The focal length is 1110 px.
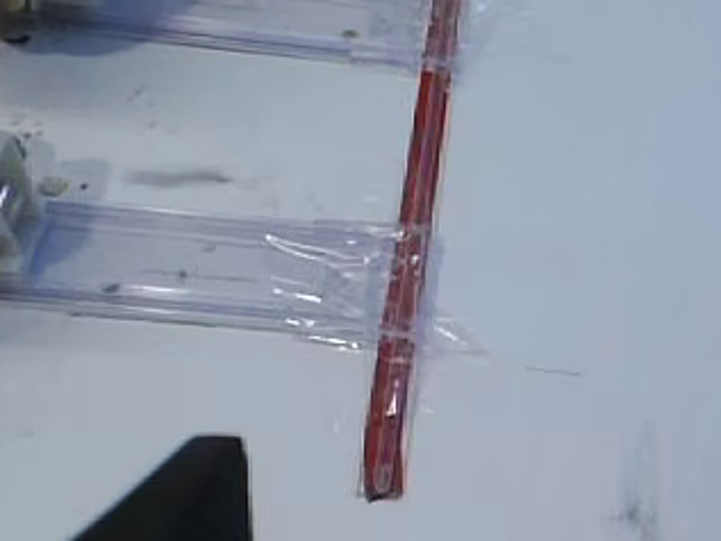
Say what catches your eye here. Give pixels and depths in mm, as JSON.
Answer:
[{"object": "red strip", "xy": [440, 92], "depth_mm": 360}]

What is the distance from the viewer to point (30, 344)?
31.1cm

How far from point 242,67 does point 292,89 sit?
0.02m

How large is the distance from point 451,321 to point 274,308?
0.05 m

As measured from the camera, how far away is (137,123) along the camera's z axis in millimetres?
354

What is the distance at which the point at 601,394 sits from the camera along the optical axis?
30.1cm

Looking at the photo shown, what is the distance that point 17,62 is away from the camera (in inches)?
14.44

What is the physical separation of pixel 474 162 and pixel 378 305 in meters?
0.06

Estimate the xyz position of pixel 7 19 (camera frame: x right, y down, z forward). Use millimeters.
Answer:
(-112, -82, 376)

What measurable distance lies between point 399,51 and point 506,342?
0.12 m

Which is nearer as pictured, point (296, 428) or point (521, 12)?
point (296, 428)

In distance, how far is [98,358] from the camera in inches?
12.16

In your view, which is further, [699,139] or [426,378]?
[699,139]

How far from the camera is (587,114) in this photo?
13.96 inches

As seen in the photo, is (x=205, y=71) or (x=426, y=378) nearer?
(x=426, y=378)

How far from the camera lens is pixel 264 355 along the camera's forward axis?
30.8cm

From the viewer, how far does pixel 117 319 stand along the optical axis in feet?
1.03

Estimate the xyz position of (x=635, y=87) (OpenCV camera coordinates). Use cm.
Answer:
(9.2, -6.1, 36.2)
